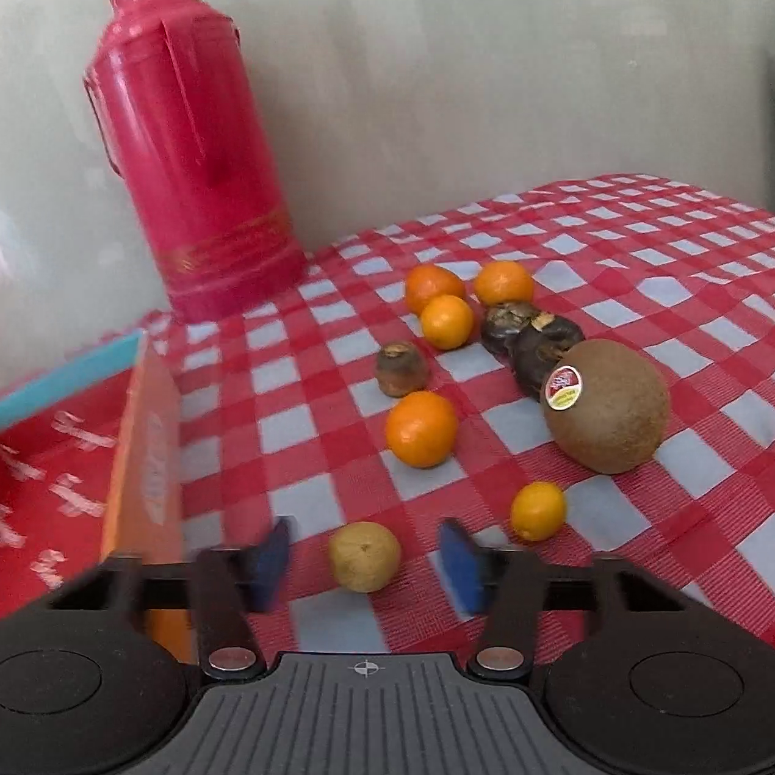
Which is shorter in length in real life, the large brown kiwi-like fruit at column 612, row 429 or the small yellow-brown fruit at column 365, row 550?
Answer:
the small yellow-brown fruit
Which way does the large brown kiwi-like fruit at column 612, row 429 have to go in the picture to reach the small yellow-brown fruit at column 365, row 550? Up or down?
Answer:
down
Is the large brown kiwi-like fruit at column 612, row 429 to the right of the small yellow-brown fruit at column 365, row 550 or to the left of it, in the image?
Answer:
right
